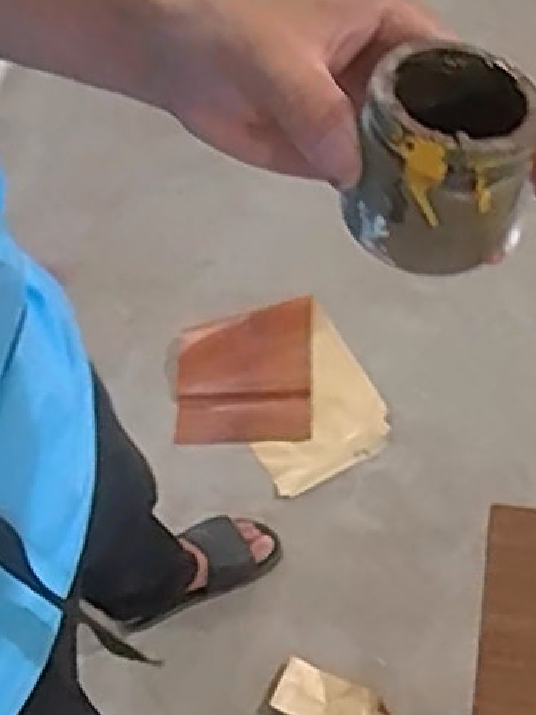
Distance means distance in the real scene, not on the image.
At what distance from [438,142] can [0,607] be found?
1.195ft

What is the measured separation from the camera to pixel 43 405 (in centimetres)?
53.6

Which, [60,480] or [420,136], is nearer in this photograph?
[420,136]

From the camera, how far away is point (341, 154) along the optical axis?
289 mm

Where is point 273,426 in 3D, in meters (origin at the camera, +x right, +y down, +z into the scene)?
(0.011, 0.108, 1.512)

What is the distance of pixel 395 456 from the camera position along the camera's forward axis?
4.819 feet

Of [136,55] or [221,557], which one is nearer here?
[136,55]

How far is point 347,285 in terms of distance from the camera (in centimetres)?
167.5

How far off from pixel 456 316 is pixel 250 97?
1.244m

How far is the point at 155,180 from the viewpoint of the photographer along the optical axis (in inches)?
72.82

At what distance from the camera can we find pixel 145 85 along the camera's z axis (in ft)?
1.236

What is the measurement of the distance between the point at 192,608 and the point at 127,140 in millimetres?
933

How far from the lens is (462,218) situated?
0.934 ft

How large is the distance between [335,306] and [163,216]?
40.2 centimetres

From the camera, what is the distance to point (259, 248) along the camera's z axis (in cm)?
176.6

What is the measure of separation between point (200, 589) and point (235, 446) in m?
0.232

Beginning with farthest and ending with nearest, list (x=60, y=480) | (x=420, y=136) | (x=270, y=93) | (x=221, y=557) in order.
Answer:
(x=221, y=557), (x=60, y=480), (x=270, y=93), (x=420, y=136)

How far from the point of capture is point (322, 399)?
4.955 feet

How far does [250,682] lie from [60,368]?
88.9cm

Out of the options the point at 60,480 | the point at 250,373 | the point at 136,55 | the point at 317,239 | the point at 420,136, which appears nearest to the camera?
the point at 420,136

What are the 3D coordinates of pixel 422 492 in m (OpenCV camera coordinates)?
(0.236, 0.205, 1.436)

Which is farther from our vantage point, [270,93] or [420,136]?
[270,93]

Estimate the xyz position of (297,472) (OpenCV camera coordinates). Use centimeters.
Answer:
(4.7, 17.7, 147.7)
